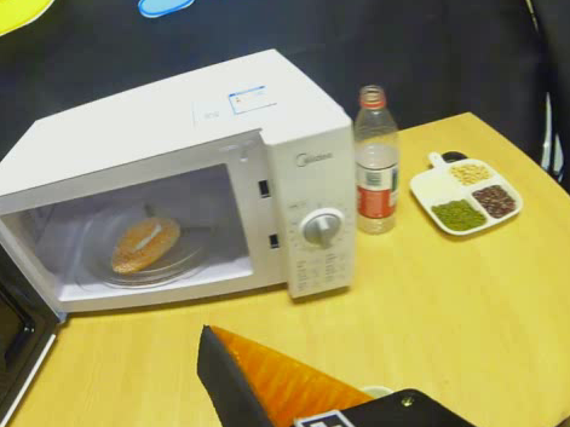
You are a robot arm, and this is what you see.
Q1. Which is the more distant of the food located at <147, 243> and pixel <278, 4>? Reply in plain English.
A1. The farther one is pixel <278, 4>.

Q2. Guess how far pixel <240, 423> is from the lens. Round it. Reply in plain English.
A2. Roughly 10 cm.

Q3. Looking at this photo, is pixel <148, 205> farther from the camera than pixel <280, 347>? Return a boolean.
A3. True

Q4. Estimate how far from the lens pixel <167, 85> is. Round it. Reply in plain English.
A4. Pixel <167, 85> sits about 55 cm away.

Q5. Estimate how far from the lens pixel <57, 183> is. Round it. Reply in plain English.
A5. It's 35 cm away.

Q6. the depth at pixel <245, 13>? Round it. Reply in plain English.
A6. The camera is 63 cm from pixel <245, 13>.

